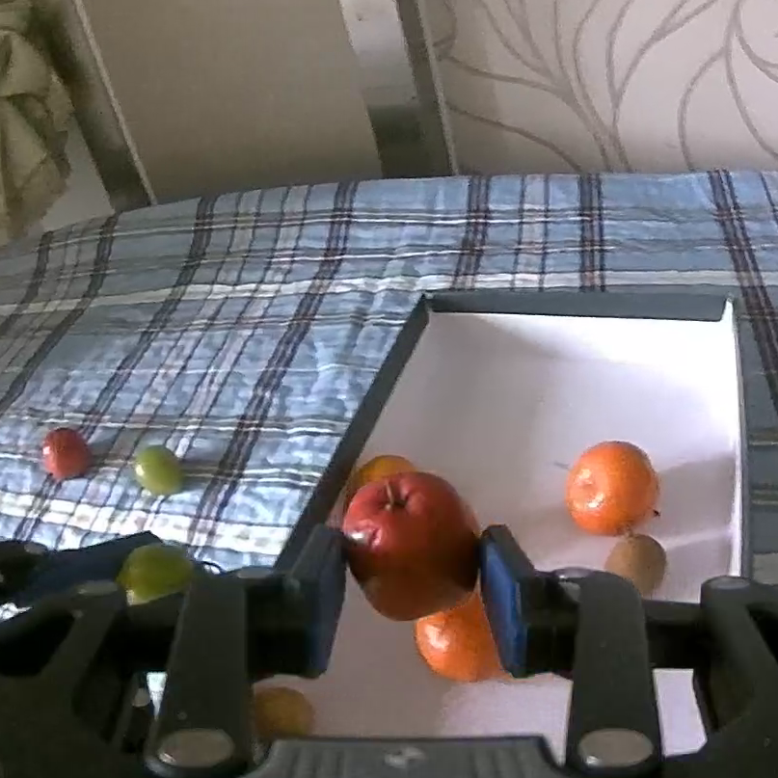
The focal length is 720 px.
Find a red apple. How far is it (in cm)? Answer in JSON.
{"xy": [409, 529], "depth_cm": 13.6}
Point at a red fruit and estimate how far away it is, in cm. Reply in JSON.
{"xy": [67, 455], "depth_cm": 39.4}
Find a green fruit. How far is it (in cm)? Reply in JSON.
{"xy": [157, 468], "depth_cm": 36.9}
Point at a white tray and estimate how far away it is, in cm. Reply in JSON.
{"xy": [495, 403], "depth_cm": 37.3}
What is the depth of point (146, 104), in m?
0.683
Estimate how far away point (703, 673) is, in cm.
7.9
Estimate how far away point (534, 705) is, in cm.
23.6
